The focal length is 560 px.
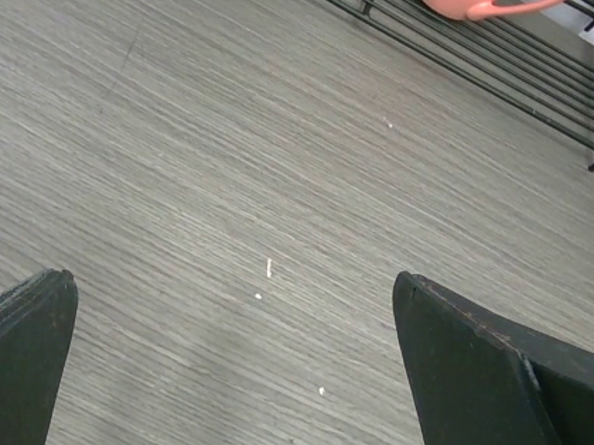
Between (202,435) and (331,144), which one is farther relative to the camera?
(331,144)

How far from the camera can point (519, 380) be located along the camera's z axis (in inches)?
3.63

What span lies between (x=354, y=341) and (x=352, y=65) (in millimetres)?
193

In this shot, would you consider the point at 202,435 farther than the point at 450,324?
Yes

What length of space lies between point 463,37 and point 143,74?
261mm

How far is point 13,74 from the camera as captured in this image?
28.0cm

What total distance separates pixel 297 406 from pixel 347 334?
47mm

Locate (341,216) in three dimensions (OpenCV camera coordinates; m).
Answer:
(0.025, -0.003, 0.323)

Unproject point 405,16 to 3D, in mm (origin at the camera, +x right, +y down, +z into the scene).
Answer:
(81, -157, 428)

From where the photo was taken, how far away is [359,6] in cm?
41.4

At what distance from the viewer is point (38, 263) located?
24.3 cm

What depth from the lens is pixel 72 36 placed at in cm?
30.5

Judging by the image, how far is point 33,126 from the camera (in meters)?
0.271

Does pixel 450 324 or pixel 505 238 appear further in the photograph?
pixel 505 238

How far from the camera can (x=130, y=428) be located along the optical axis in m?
0.229

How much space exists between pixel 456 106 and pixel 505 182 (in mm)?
64

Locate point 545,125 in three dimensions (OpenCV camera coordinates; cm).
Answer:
(18.7, -7.4, 43.6)

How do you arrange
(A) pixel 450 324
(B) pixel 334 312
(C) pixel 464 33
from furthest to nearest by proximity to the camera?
(C) pixel 464 33, (B) pixel 334 312, (A) pixel 450 324

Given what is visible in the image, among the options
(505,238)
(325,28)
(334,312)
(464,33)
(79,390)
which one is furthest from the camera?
(464,33)

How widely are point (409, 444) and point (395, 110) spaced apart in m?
0.211

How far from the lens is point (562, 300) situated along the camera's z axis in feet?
1.182

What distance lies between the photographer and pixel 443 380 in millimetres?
122
